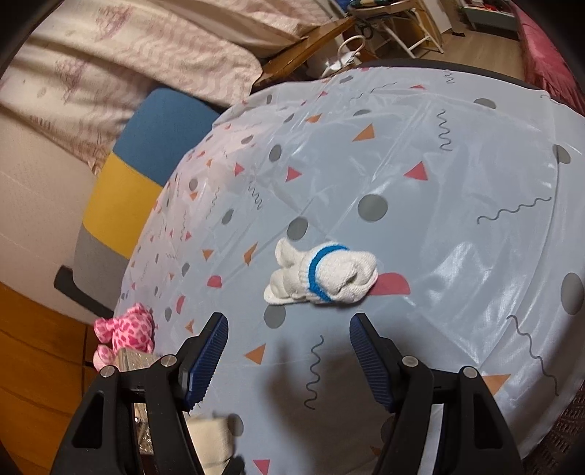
Input: Which of the point at <177, 272> and the point at <118, 358> is at the greater distance from the camera?
Output: point at <177, 272>
Input: Which object lies further away from the lens, the point at <338, 311> or the point at <405, 294>?
Output: point at <338, 311>
Input: Could you estimate how far the point at <185, 293> is from the camera? Report lengths in inches. Just the number.
Output: 15.0
Input: From the camera, how far is the point at <184, 190>? Report lengths in inches. Just the number.
Output: 19.5
Input: how far away is the point at <253, 406> from the camera in this shot
Report lengths in inches. Just the number.
Output: 8.0
